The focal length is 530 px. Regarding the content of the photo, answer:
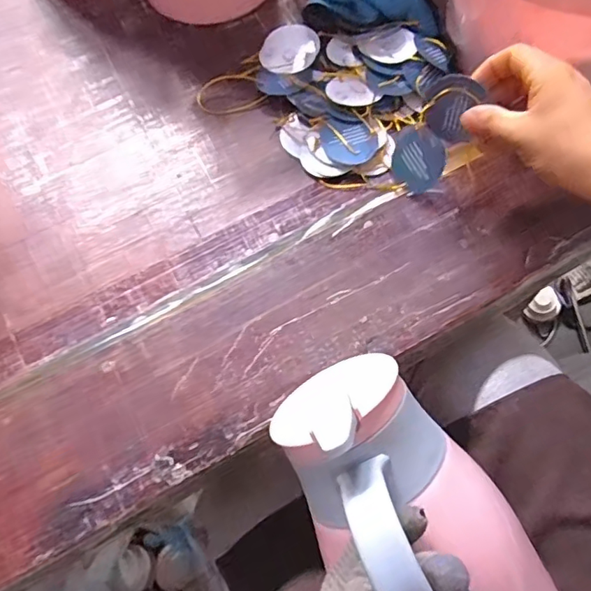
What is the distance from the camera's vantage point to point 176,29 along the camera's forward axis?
1.814ft

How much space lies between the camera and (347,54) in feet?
1.644

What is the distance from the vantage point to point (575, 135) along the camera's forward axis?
0.323 metres

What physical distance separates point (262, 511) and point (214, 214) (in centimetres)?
26.2

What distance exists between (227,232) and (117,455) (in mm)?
193

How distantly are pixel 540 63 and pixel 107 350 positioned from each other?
376 millimetres

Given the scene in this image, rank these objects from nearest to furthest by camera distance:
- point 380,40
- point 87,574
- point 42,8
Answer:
point 380,40 < point 42,8 < point 87,574

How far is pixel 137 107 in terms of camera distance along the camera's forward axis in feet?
1.701

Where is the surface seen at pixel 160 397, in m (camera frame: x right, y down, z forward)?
(-0.099, 0.077, 0.411)

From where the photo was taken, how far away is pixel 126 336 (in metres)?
0.430

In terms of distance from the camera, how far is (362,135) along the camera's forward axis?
459 millimetres

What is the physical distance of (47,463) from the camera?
40.2 cm

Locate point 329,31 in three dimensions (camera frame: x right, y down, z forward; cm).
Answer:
(3.5, -25.6, 52.0)

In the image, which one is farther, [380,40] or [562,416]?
[380,40]

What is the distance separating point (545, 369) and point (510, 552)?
0.511ft

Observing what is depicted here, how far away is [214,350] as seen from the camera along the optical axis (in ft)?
1.376

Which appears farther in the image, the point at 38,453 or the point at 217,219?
the point at 217,219

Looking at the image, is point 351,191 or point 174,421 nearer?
point 174,421

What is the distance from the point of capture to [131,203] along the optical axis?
48.2 centimetres

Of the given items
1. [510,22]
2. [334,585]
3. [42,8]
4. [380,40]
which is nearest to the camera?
[334,585]

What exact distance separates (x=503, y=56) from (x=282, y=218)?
20.9 cm

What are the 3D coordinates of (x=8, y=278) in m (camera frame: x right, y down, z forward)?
(-0.232, -0.013, 0.469)

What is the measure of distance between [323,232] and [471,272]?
12.6cm
